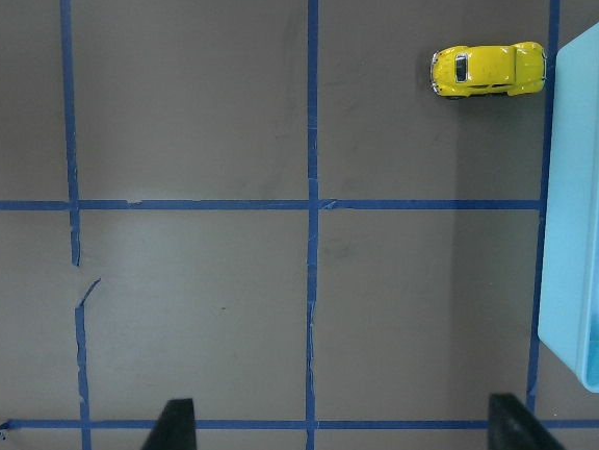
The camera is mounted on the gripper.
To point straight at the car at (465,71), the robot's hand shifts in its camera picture up.
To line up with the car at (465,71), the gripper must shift right.
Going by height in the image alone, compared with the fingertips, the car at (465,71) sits higher.
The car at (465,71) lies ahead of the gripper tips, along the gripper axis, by 306 mm.
